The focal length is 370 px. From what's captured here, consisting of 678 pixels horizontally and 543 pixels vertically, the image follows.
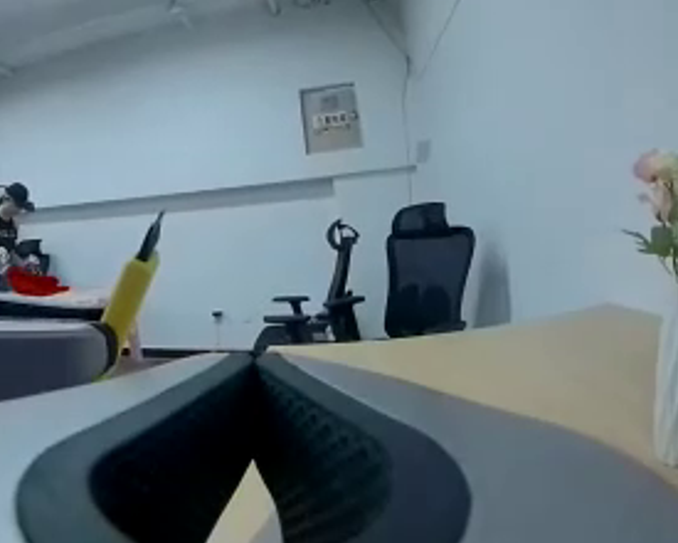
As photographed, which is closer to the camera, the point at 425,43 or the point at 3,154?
the point at 425,43

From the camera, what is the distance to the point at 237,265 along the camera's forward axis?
306.3 centimetres

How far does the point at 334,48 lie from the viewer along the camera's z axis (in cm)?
271.4

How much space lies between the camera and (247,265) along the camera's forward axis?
3066 mm

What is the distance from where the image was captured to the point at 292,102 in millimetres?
2783

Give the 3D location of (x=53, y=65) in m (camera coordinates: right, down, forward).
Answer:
(-2.814, -1.947, 2.604)

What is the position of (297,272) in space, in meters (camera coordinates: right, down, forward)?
(-0.340, 0.015, 3.083)

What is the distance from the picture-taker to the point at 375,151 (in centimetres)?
287.3

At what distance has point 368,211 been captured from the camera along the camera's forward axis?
2971 millimetres

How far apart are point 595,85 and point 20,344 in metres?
1.292

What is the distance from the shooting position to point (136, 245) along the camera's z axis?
301.2 centimetres

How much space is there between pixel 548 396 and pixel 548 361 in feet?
0.538

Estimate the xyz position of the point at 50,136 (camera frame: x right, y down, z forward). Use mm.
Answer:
(-2772, -1194, 2745)

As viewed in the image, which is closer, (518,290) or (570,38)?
(570,38)

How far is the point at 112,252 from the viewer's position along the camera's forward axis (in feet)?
9.911

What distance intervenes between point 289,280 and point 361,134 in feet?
4.342

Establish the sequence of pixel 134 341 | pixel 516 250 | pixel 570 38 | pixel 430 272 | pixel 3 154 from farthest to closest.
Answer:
1. pixel 3 154
2. pixel 134 341
3. pixel 430 272
4. pixel 516 250
5. pixel 570 38

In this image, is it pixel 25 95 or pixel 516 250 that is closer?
pixel 516 250

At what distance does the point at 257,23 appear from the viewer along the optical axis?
8.683 ft

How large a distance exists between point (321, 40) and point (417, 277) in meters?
2.113

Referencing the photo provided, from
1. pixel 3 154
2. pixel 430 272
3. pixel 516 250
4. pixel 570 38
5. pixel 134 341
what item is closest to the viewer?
pixel 570 38

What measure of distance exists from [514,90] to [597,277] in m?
0.783

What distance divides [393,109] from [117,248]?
271.6cm
